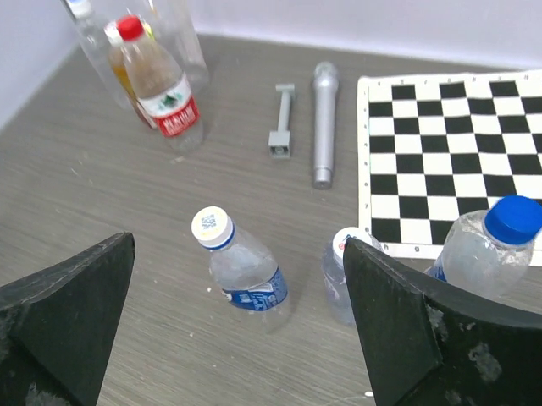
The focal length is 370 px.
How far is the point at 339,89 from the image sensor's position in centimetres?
65.0

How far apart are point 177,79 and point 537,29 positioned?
0.55 metres

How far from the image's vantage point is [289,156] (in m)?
0.59

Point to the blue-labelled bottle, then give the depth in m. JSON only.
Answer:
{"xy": [248, 275], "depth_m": 0.324}

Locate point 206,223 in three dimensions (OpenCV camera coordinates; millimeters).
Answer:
(-49, 16, 274)

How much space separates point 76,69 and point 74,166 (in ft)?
0.97

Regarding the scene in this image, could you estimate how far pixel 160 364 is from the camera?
0.45 metres

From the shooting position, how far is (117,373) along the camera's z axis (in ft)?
1.46

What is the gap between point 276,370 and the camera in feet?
1.40

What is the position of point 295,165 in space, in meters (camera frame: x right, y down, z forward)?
(0.037, -0.059, 0.577)

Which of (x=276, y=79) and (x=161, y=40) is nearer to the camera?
(x=161, y=40)

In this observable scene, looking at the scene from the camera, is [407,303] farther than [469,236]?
No

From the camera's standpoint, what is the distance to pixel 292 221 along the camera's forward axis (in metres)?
0.53

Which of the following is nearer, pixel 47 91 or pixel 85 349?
pixel 85 349

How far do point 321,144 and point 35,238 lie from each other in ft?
1.58

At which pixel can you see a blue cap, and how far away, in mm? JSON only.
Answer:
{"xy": [516, 218], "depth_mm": 242}

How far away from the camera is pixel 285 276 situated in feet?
1.59

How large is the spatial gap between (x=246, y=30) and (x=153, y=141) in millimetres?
325

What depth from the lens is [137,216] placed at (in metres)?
0.57

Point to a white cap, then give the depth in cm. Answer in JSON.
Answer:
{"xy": [212, 227], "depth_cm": 27.2}
